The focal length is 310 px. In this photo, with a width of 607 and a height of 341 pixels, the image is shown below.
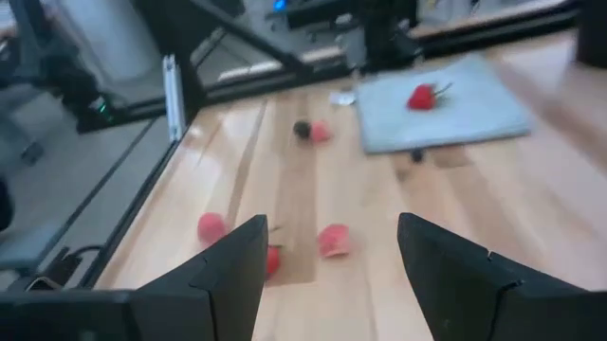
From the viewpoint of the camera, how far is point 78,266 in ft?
1.023

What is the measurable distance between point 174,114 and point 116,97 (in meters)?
0.231

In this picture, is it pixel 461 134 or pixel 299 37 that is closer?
pixel 461 134

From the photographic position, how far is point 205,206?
36.9 cm

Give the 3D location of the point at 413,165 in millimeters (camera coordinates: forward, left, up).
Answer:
(337, -120, 7)

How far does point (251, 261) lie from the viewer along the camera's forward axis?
8.3cm

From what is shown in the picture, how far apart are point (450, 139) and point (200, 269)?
0.341 m

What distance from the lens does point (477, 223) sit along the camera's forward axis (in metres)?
0.264

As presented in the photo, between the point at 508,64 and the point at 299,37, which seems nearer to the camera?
the point at 508,64

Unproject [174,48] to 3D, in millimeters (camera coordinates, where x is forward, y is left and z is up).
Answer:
(535, 226, 215)

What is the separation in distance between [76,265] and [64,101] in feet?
1.430

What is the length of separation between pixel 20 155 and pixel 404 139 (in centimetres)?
333.4

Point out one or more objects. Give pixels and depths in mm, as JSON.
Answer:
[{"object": "strawberry", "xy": [422, 97], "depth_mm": 394}]

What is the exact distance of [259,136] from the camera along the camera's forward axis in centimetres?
46.5

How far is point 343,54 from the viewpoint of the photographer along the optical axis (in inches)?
23.10

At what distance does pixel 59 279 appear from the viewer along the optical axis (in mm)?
283

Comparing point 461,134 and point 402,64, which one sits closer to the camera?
point 461,134

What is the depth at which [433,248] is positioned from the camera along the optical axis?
0.081m
